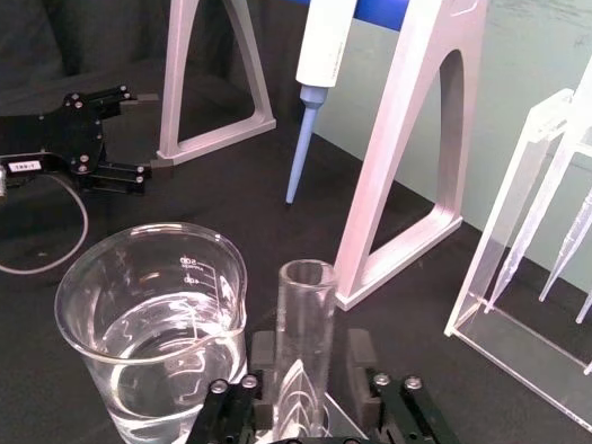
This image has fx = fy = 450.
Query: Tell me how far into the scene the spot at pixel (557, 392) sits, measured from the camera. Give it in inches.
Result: About 12.3 in
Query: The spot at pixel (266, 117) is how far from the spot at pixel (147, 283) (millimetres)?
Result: About 381 mm
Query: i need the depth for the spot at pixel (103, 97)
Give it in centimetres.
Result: About 38.3 cm
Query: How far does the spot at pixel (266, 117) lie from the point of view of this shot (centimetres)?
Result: About 60.8 cm
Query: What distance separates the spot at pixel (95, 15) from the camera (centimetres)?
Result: About 71.7 cm
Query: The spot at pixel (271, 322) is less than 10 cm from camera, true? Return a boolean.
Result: False
